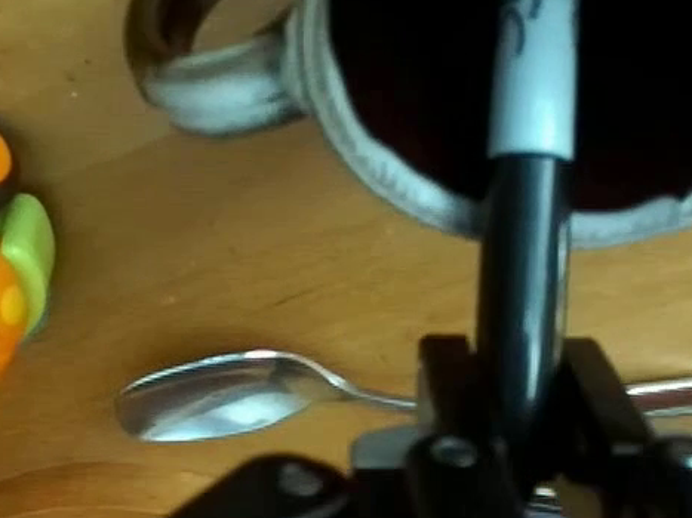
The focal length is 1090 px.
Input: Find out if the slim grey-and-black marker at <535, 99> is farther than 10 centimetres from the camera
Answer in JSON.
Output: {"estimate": true}
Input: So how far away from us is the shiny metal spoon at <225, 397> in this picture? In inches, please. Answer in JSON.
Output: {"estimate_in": 12.7}
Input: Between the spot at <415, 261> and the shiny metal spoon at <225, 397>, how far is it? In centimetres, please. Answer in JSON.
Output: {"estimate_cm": 7.2}
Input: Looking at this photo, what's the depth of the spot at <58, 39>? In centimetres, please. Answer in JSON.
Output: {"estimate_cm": 24.8}
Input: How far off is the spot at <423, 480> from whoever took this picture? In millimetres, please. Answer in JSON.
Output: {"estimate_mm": 122}
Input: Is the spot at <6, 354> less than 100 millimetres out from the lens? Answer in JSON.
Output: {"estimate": false}
